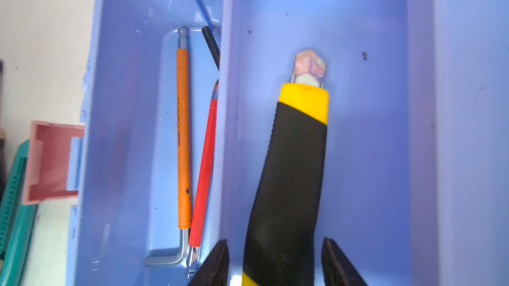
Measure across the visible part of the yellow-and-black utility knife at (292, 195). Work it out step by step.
True size ≈ 3.4 cm
Edge pixels: (256, 192), (320, 198)
Size in the image = √((320 − 256)² + (198 − 192)²) = 64 px
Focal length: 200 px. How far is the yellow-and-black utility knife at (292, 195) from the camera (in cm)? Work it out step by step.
Depth = focal length × true size ÷ size in the image = 200 × 3.4 ÷ 64 = 10.6 cm
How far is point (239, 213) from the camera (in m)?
0.116
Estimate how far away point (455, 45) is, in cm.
9.1
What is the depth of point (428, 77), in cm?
7.5
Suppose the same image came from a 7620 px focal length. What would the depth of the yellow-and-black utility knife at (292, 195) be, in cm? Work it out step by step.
Depth = focal length × true size ÷ size in the image = 7620 × 3.4 ÷ 64 = 404.8 cm
